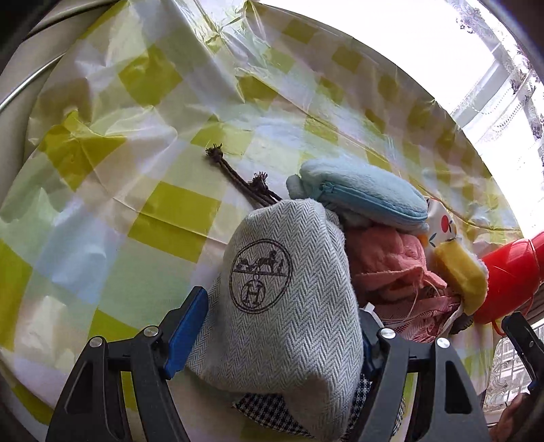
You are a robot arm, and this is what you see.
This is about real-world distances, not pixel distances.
> How far is the spot at pixel (x=364, y=197) located from the spot at pixel (x=296, y=411)? No need to be exact. Answer in a sentence.
I get 12 centimeters.
> Along the viewing direction, how far away is the spot at pixel (x=296, y=411)? No need to be exact. Tell me briefly.
About 7 centimeters.
> Compare the spot at pixel (x=248, y=280) with the spot at pixel (x=127, y=106): which one is closer to the camera? Answer in a sentence.
Pretty sure it's the spot at pixel (x=248, y=280).
> what is distance between the spot at pixel (x=102, y=264) and the spot at pixel (x=422, y=232)
No need to be exact. Tell me briefly.
Best guess: 24 centimeters.
> Depth order question: does the spot at pixel (x=102, y=264) come after the spot at pixel (x=422, y=232) going away from the camera? Write 1 for yes and 0 for no.
0
> Which one's nearer, the spot at pixel (x=364, y=197) or the spot at pixel (x=211, y=206)? Tell me briefly.
The spot at pixel (x=364, y=197), it seems.
> What's the as-the-crow-flies distance from the spot at pixel (x=211, y=206) to the spot at pixel (x=248, y=280)? No need to be exact. Tell me briefly.
Estimated: 8 centimeters.
